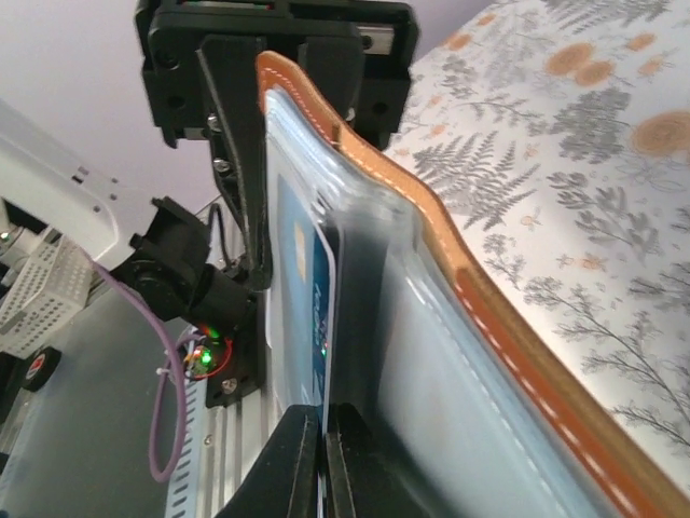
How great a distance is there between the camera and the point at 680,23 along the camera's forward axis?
1.250 ft

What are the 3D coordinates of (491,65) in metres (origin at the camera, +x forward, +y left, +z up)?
(0.509, -0.157, 0.209)

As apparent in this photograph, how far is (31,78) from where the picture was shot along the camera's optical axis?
1.932 feet

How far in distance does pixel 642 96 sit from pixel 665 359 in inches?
8.50

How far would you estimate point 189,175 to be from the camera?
2.350ft

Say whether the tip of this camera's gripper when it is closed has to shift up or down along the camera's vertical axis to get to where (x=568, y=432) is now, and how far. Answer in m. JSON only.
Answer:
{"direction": "up", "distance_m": 0.016}

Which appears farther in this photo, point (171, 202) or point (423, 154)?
point (423, 154)

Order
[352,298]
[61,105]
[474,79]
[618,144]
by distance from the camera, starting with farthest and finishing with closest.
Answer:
[61,105], [474,79], [618,144], [352,298]

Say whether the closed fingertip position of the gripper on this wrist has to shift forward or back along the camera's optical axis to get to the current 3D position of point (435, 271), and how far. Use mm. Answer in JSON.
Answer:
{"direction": "back", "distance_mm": 26}

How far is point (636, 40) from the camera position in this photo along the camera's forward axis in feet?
1.310

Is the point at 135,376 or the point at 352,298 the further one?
the point at 135,376

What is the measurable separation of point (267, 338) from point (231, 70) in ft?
1.121

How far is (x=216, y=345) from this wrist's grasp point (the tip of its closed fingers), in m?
0.400

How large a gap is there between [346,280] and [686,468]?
0.224m

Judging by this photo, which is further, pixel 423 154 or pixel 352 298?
pixel 423 154

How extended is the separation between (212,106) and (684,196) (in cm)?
29.1

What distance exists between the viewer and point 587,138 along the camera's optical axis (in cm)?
36.7

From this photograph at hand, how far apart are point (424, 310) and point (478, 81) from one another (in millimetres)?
496

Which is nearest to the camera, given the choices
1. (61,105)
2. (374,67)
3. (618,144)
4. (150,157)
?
(374,67)

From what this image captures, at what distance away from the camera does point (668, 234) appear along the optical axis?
0.938ft

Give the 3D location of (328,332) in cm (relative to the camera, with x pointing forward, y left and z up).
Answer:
(8.5, 0.3, -1.4)

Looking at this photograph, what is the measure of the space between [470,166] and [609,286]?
181mm

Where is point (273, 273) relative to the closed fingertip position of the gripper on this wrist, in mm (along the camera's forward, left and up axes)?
(38, 17, 31)

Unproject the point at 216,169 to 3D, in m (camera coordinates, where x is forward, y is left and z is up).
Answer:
(0.181, 0.051, 0.035)

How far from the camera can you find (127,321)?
2.216ft

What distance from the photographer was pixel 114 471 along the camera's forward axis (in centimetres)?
47.0

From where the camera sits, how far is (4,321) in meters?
0.816
